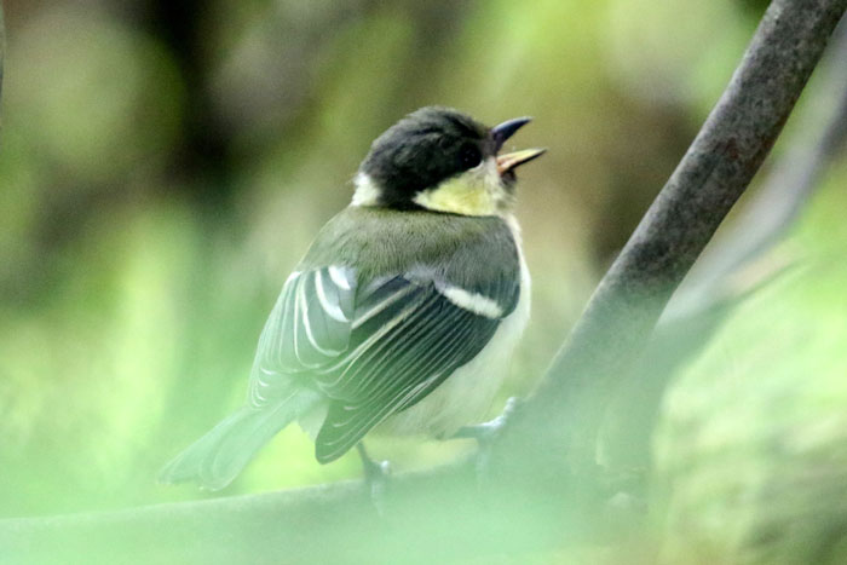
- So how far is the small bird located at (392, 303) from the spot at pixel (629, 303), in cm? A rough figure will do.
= 8
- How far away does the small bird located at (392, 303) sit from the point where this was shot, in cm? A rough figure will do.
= 35
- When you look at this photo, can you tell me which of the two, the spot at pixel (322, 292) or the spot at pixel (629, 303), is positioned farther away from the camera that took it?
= spot at pixel (322, 292)
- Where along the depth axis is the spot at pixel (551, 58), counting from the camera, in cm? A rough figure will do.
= 47
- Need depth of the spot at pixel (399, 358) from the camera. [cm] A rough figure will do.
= 34
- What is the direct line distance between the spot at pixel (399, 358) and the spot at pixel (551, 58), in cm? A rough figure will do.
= 16
